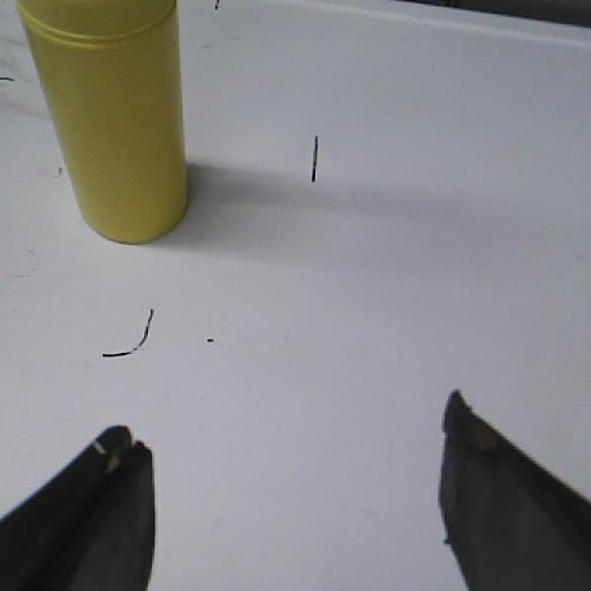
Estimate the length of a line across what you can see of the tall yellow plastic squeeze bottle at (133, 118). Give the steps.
Physical span ≈ 5.9 cm
Opposite edges: (54, 122), (182, 116)
Span in pixels = √((182 - 54)² + (122 - 116)²) = 128 px
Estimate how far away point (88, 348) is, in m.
0.334
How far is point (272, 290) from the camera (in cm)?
36.1
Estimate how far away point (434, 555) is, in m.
0.300
